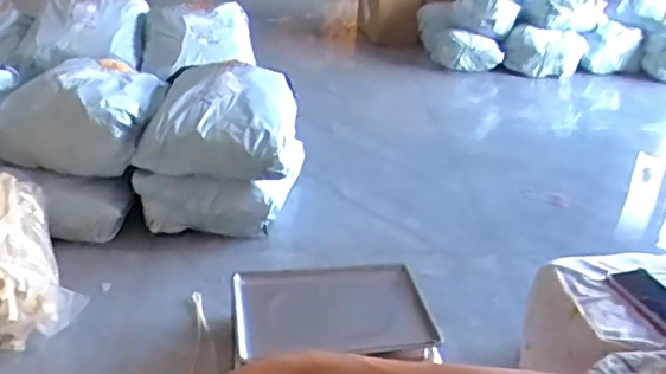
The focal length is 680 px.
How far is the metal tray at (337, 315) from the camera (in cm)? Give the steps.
Opposite edges: (233, 321), (429, 311)
Physical span ≈ 33.8 cm
Span in pixels = √((429 - 233)² + (321 - 311)²) = 196 px
Distance from the camera = focal length × physical span / span in pixels = 680 × 33.8 / 196 = 117.3 cm
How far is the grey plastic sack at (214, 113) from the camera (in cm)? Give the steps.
Opposite edges: (141, 137), (295, 137)
Physical span ≈ 35.5 cm
Span in pixels = 295 - 141 = 154 px
Distance from the camera = focal length × physical span / span in pixels = 680 × 35.5 / 154 = 156.8 cm
